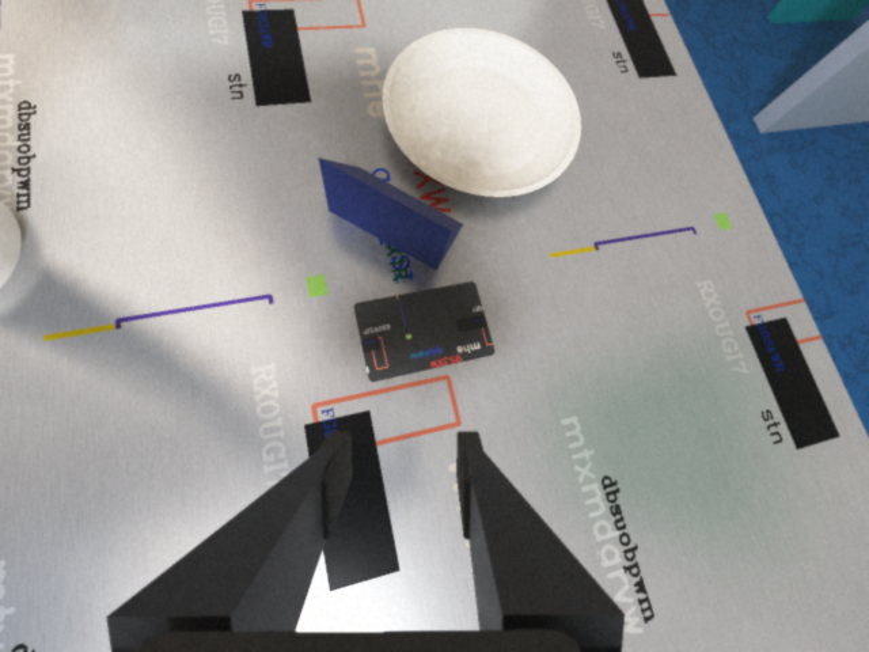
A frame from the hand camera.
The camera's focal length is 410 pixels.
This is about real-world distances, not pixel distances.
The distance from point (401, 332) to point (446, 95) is 20 cm.
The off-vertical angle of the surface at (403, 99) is 65 deg.
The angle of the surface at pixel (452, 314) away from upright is 90 deg.
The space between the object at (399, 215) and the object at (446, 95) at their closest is 2 cm.
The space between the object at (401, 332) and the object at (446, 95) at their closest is 6 cm.
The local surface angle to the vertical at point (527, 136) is 90 deg.
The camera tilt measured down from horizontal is 72 deg.
